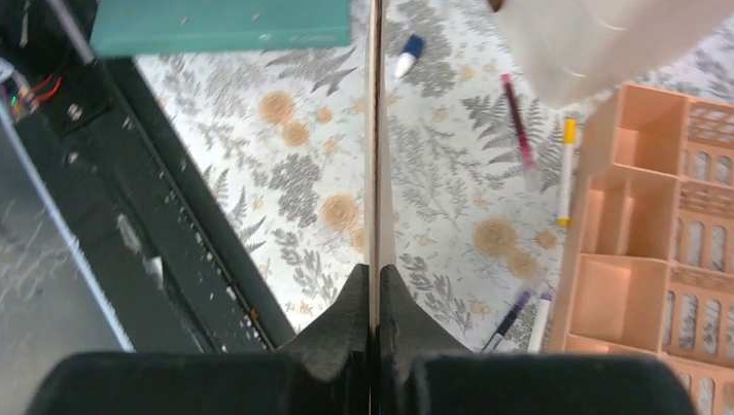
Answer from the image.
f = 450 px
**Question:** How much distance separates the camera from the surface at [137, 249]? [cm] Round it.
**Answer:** Roughly 50 cm

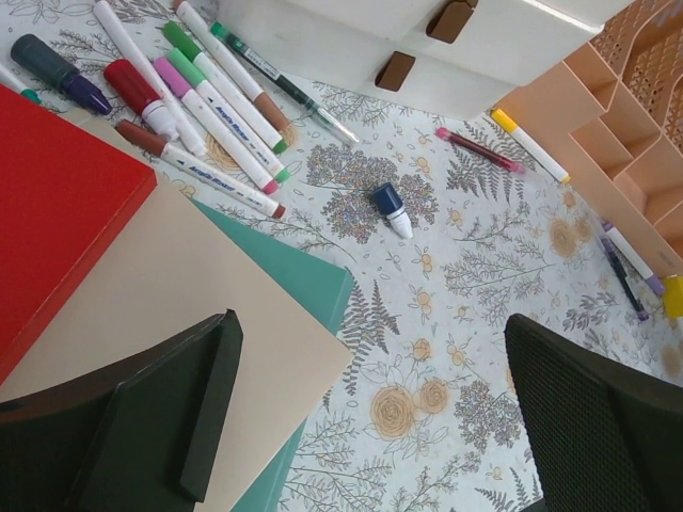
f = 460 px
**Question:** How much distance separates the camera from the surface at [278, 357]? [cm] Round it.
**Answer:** Roughly 30 cm

